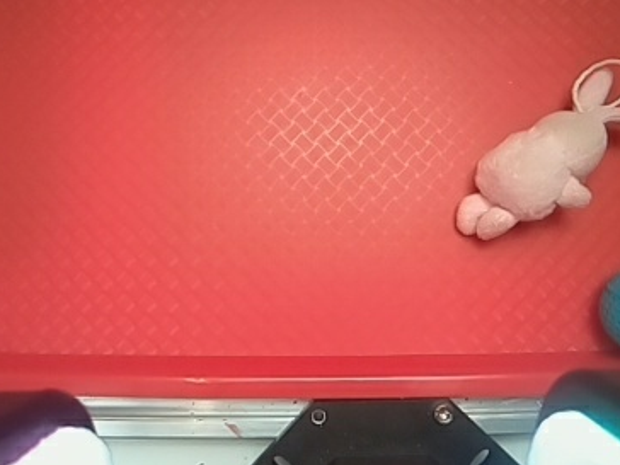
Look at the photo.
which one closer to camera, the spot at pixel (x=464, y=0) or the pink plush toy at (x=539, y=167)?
The pink plush toy at (x=539, y=167)

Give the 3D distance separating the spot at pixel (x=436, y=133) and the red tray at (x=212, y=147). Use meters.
0.120 meters

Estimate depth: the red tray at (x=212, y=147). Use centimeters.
30.1 centimeters

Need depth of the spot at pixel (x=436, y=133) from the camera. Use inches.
11.7 inches

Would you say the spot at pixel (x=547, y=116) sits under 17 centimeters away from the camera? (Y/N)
N

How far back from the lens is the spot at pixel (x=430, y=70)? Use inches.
11.9 inches

